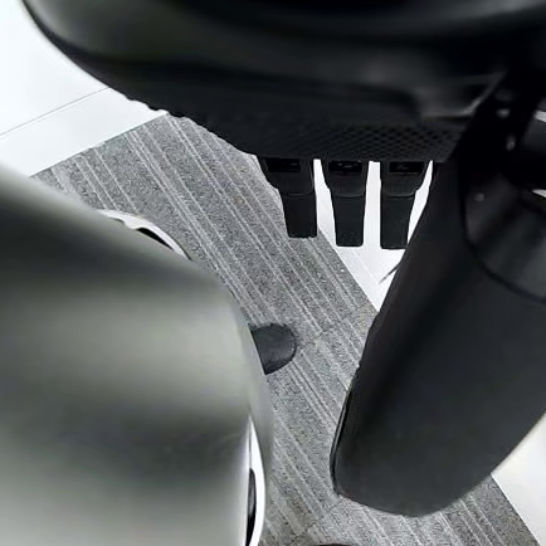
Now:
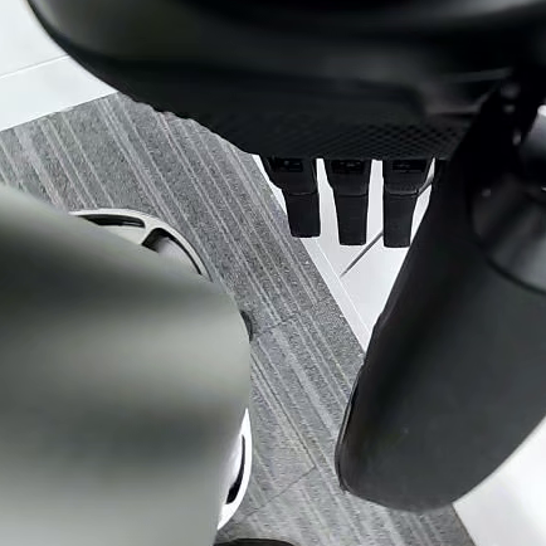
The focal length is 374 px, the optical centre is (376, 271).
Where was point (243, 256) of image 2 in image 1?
[279, 270]
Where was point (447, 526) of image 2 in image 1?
[508, 527]
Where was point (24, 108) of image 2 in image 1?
[60, 147]
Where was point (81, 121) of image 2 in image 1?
[113, 155]
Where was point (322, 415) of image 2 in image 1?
hidden
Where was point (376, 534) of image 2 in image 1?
[437, 539]
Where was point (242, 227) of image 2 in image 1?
[276, 241]
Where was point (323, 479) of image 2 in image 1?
hidden
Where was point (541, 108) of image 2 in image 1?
on the gripper
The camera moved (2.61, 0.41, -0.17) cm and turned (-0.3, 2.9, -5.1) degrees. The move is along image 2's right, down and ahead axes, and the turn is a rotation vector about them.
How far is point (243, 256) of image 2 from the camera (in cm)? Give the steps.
Match in image 1: (279, 270)
Lens distortion: small
Without the rotation = (279, 270) rotated by (0.3, -2.9, 5.1) degrees = (259, 258)
Shift in x = 259 - 243 = 16 px
Pixels from centre = 259 - 376 = -117 px
Depth = (focal length * move right - pixels from centre * move ahead) / shift = (374 * 2.61 - (-117) * (-0.17)) / 16 = (976.14 - 19.89) / 16 = 956.25 / 16 = 59.8 cm
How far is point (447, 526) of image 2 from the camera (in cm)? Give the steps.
Match in image 1: (508, 527)
Lens distortion: small
Without the rotation = (508, 527) rotated by (0.3, -2.9, 5.1) degrees = (464, 530)
Shift in x = 464 - 447 = 17 px
Pixels from centre = 464 - 376 = 88 px
Depth = (focal length * move right - pixels from centre * move ahead) / shift = (374 * 2.61 - 88 * (-0.17)) / 17 = (976.14 - (-14.96)) / 17 = 991.1 / 17 = 58.3 cm
